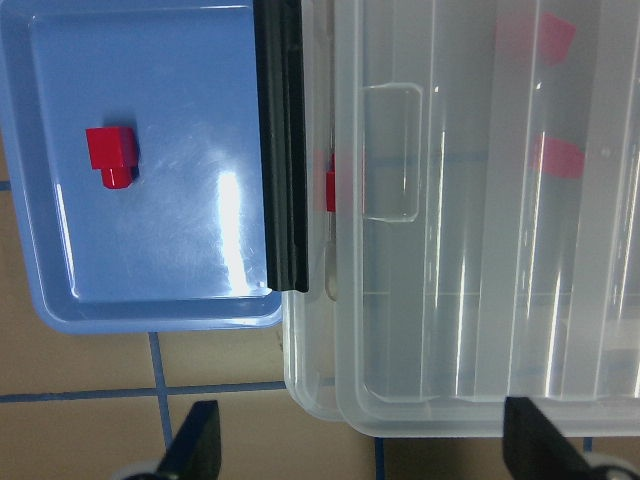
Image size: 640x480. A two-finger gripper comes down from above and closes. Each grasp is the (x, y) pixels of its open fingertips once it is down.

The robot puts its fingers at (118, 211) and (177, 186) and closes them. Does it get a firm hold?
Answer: No

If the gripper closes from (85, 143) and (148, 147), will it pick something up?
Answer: Yes

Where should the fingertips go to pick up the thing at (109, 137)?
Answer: [[118, 201], [121, 111]]

